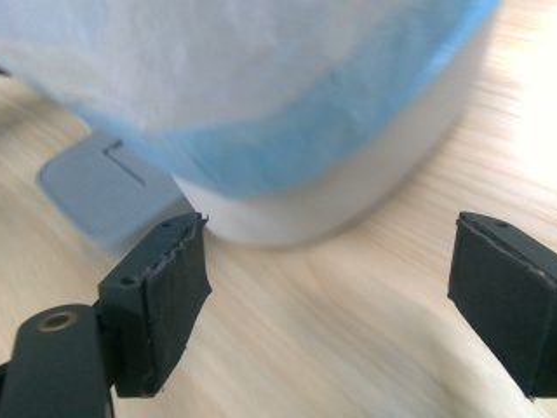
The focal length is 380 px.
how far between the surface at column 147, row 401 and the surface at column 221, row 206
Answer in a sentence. The surface at column 147, row 401 and the surface at column 221, row 206 are 2.8 inches apart.
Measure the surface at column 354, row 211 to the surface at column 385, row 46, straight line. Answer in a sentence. Between the surface at column 354, row 211 and the surface at column 385, row 46, the distance is 3.0 inches.
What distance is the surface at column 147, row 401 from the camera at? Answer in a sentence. The camera's distance to the surface at column 147, row 401 comes out to 5.0 inches.
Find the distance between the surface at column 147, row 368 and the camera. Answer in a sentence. The camera sees the surface at column 147, row 368 at a depth of 2.7 inches.
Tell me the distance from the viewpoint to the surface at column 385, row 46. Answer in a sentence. Along the camera's viewing axis, the surface at column 385, row 46 is 3.4 inches out.
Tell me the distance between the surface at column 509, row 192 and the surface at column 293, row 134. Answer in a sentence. The distance separating the surface at column 509, row 192 and the surface at column 293, row 134 is roughly 4.2 inches.
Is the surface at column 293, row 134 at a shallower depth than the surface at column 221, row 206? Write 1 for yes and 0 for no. 1
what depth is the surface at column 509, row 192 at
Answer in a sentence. The surface at column 509, row 192 lies at roughly 5.9 inches from the camera.
